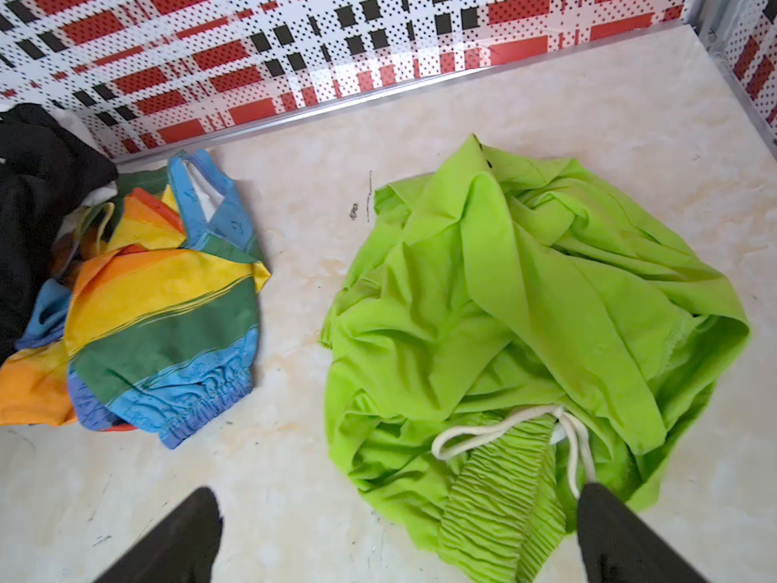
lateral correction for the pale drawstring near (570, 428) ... right
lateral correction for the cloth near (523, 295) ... right
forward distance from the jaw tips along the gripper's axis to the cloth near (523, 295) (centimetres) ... 14.6
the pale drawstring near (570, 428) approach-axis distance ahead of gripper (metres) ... 0.106
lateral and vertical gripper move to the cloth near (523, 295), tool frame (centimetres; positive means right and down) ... 7.4, 2.3
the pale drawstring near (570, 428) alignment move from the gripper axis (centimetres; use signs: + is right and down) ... 9.8, 8.3
